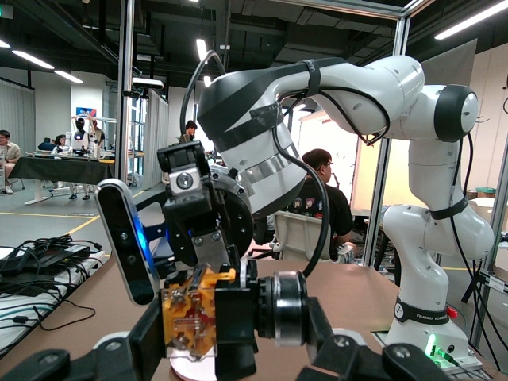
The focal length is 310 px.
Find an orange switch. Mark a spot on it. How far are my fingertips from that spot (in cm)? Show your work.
Where the fingertips would meet: pixel (237, 310), depth ≈ 16.4 cm
Orange switch: pixel (191, 319), depth ≈ 13.8 cm
Ahead = object depth − fingertip depth = 13.8 − 16.4 = -2.6 cm
Right of the fingertips ≈ -1.9 cm
Down from the fingertips ≈ -0.6 cm
Total distance = √(ahead² + right² + down²) = √((-2.6)² + (-1.9)² + (-0.6)²) = 3.3 cm
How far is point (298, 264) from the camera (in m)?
1.476
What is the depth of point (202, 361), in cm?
71.0
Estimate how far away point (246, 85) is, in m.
0.395
